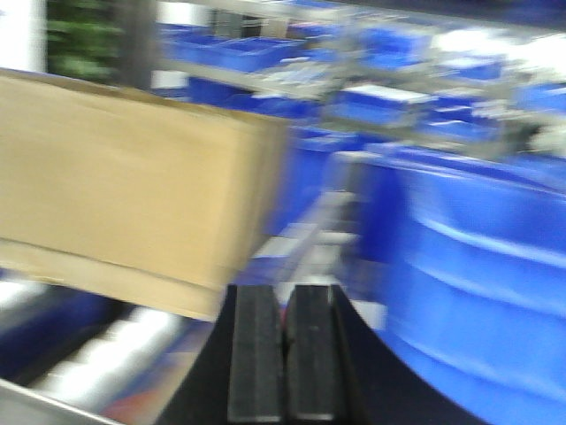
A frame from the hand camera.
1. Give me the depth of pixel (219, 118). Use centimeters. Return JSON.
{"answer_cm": 37.9}
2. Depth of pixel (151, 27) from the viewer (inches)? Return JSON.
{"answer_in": 33.4}
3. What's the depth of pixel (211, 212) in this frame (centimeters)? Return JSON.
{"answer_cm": 39.8}
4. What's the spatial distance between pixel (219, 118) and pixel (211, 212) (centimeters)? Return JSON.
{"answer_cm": 8.6}
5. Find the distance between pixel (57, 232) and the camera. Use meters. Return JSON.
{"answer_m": 0.403}
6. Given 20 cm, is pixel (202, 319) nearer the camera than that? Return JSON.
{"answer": false}
